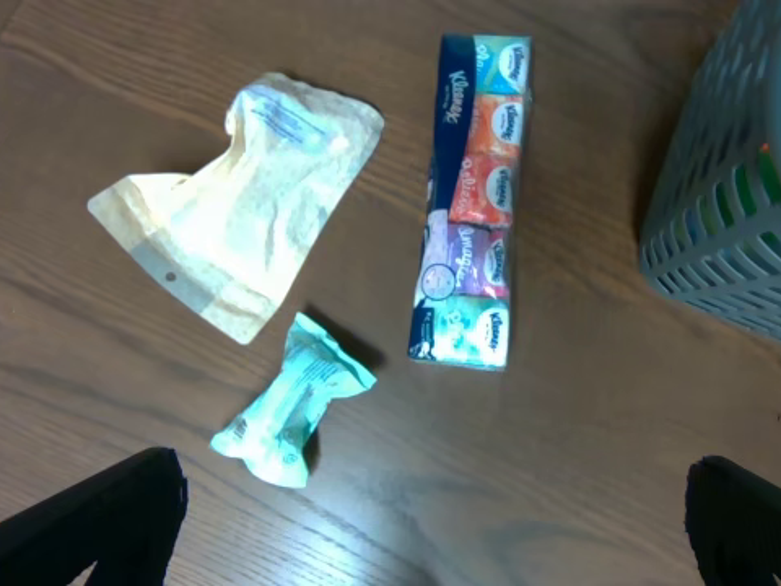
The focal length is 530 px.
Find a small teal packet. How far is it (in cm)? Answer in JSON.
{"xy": [293, 399], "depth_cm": 39.4}
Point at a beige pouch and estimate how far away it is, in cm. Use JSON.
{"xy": [244, 194], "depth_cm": 42.3}
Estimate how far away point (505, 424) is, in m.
0.435
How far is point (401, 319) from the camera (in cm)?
44.8
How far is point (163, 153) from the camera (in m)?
0.470
